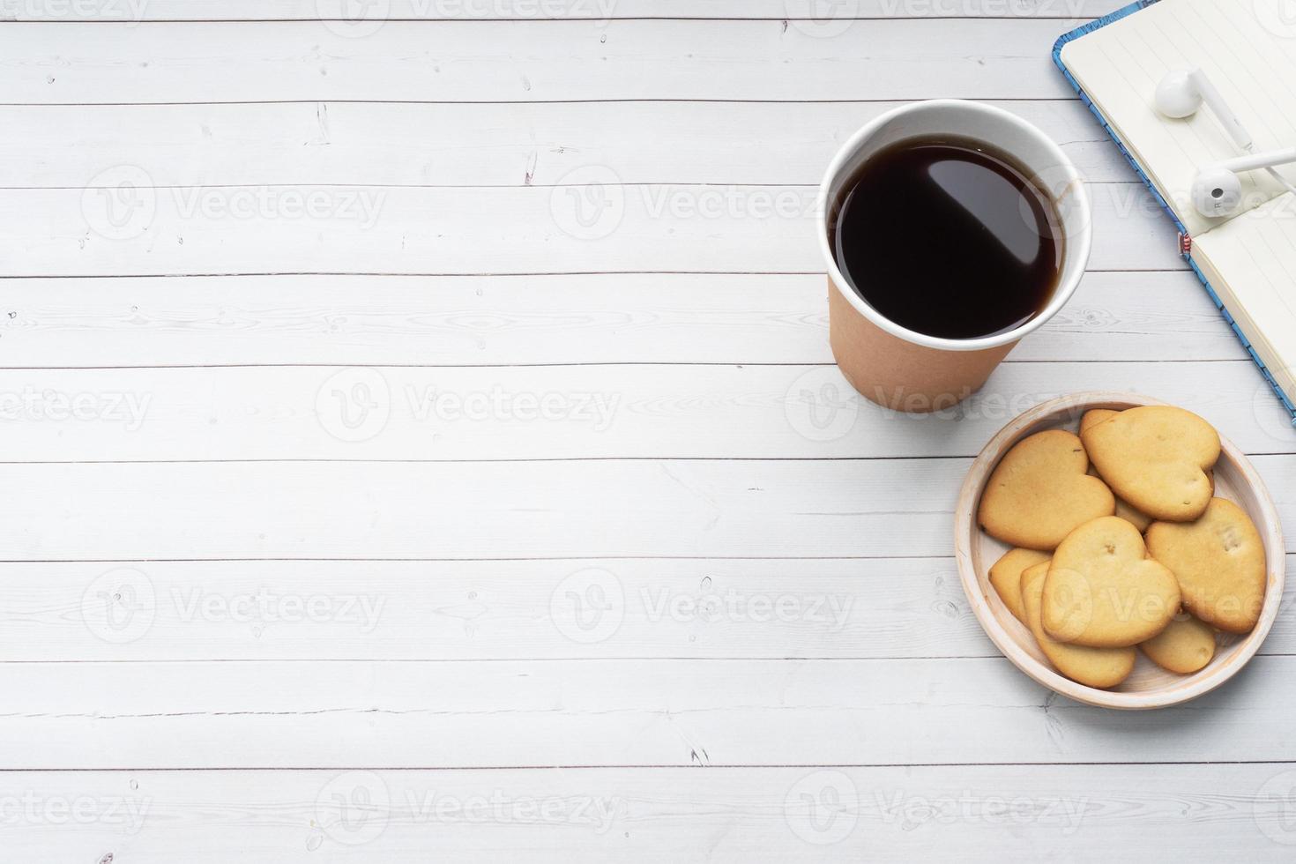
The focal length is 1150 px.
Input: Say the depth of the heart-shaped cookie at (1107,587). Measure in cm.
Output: The camera is 38.2 centimeters from the heart-shaped cookie at (1107,587).
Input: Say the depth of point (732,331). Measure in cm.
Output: The camera is 45.5 centimeters from point (732,331).
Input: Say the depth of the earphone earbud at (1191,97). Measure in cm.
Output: The camera is 44.1 centimeters from the earphone earbud at (1191,97).
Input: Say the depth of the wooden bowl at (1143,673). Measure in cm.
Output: The camera is 40.5 centimeters from the wooden bowl at (1143,673).
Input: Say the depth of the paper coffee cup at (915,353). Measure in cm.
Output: The camera is 37.8 centimeters from the paper coffee cup at (915,353).
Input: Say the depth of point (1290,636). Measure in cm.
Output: The camera is 42.8 centimeters from point (1290,636).
